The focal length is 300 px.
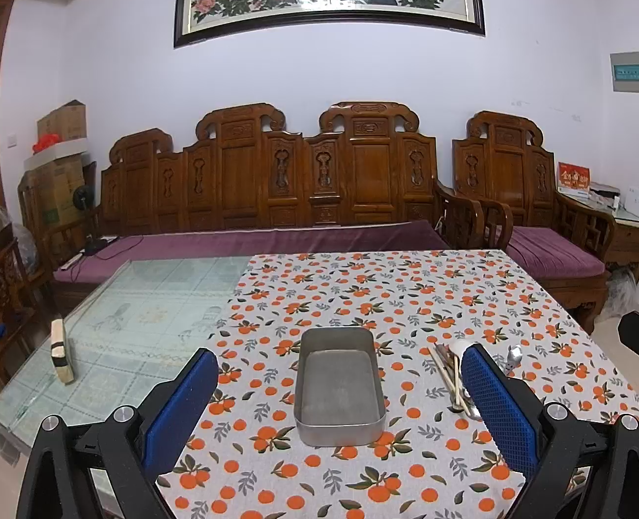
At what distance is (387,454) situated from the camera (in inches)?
13.25

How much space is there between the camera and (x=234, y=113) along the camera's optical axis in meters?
1.48

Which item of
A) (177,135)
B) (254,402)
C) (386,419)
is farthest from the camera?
(177,135)

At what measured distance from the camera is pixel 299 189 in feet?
5.08

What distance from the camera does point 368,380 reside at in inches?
18.41

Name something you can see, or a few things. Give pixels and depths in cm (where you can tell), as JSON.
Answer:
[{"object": "carved wooden sofa", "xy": [292, 195], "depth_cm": 155.6}, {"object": "glass-topped table", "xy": [144, 323]}, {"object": "empty rectangular metal tray", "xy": [339, 389], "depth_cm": 45.4}, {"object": "orange-print tablecloth", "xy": [390, 303], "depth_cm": 67.4}, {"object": "small wooden block", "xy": [62, 353]}]

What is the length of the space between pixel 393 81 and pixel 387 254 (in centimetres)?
105.4

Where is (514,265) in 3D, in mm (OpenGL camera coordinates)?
(610, -16, -809)

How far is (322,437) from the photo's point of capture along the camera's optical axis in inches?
13.67

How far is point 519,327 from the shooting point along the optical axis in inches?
21.38

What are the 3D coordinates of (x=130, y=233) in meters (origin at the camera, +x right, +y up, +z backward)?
(-1.215, 0.171, -1.668)

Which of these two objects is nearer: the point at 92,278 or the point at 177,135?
the point at 92,278

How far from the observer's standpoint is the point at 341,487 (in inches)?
11.70

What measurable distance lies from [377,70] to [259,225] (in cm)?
105.6

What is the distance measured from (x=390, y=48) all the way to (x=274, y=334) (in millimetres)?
1535

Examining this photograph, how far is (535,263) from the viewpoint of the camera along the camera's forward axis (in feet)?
3.23

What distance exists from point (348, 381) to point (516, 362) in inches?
12.37
